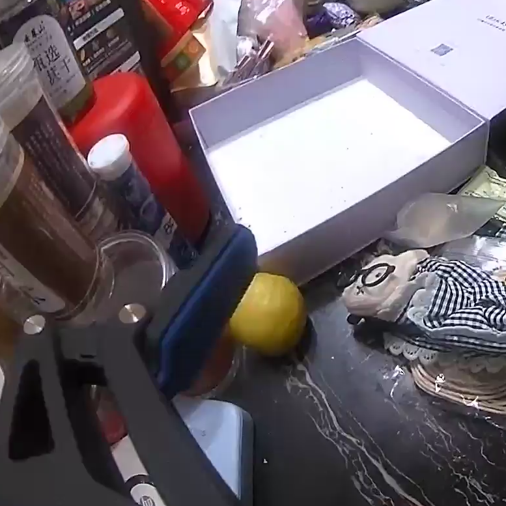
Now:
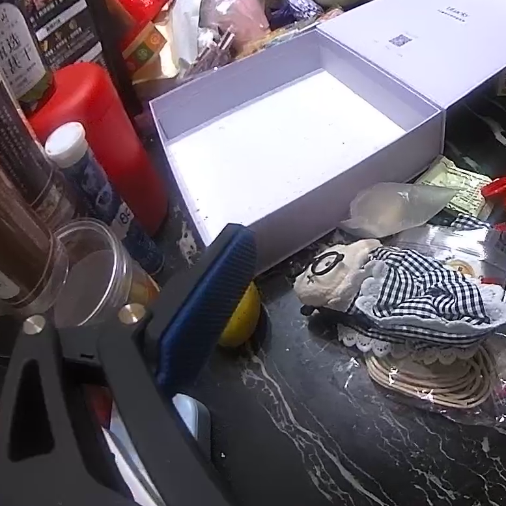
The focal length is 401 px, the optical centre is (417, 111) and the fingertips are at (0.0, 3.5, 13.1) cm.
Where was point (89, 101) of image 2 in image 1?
[131, 112]
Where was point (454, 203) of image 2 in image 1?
[500, 214]
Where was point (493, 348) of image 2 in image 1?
out of view
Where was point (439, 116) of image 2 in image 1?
[483, 127]
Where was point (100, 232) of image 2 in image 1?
[145, 244]
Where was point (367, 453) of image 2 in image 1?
[410, 458]
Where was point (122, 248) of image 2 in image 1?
[168, 259]
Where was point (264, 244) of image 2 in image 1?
[310, 254]
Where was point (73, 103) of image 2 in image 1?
[115, 114]
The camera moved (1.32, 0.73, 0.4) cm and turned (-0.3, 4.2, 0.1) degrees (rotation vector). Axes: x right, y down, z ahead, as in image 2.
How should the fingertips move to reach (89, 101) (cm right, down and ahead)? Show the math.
Same point in image 1: (131, 112)
Lens distortion: too large to triangulate
Depth by eye: about 22.1 cm
Right of the camera: about -24.1 cm
Down from the camera: about -0.8 cm
Offset = (right, down, depth) - fingertips = (-24.1, -0.8, 22.1) - (0.0, 3.5, 13.1) = (-24.1, -4.3, 9.0) cm
Between the fingers? no
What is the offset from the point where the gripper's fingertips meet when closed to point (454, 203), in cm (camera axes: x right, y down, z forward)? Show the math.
Same point in image 1: (500, 214)
Lens distortion: too large to triangulate
Depth by eye: about 32.7 cm
Right of the camera: about 3.1 cm
Down from the camera: about 7.7 cm
Offset = (right, down, depth) - fingertips = (3.1, 7.7, 32.7) - (0.0, 3.5, 13.1) = (3.1, 4.2, 19.6) cm
Between the fingers? no
